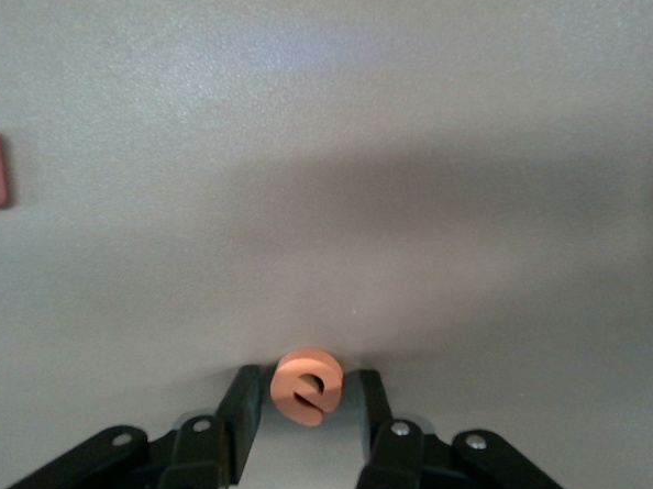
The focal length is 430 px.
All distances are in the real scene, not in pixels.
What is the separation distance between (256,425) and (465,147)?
0.403 ft

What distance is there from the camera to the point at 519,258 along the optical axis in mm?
140

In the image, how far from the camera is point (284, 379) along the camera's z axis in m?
0.150

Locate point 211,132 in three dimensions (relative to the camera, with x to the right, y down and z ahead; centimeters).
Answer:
(-3.6, -3.6, 13.5)

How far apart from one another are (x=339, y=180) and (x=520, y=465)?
0.302 ft

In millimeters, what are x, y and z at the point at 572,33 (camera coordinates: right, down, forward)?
(73, -63, 122)

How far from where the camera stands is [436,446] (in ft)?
0.379

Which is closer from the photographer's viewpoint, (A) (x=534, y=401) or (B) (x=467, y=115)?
(B) (x=467, y=115)

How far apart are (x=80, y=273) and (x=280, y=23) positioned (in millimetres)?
107

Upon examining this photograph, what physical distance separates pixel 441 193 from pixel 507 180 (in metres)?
0.021

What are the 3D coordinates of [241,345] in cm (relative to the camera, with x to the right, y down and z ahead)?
(-3.0, 3.6, 15.3)

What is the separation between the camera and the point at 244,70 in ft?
0.426

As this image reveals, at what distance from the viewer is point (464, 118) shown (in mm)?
130

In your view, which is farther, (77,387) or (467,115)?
(77,387)

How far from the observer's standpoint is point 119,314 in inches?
6.02

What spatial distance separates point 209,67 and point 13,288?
105 millimetres

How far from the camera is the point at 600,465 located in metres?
0.158

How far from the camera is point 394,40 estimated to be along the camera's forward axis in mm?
125

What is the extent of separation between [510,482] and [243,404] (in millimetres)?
80

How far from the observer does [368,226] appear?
0.140 meters

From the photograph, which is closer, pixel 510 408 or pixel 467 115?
pixel 467 115
